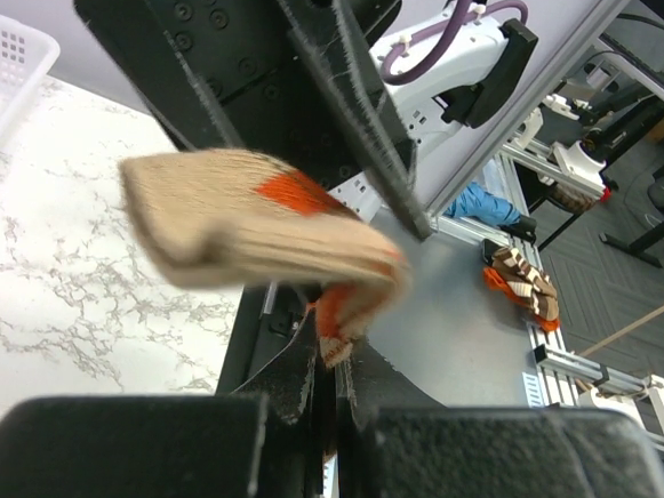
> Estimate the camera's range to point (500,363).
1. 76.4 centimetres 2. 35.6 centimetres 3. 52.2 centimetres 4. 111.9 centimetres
1
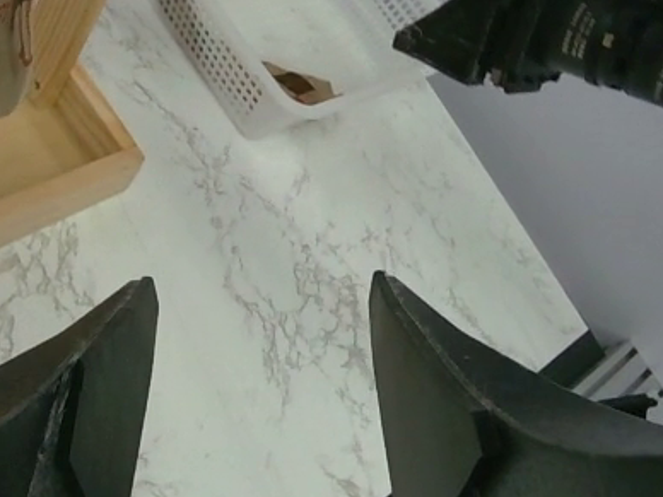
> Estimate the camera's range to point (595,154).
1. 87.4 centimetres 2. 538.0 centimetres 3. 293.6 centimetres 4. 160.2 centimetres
1
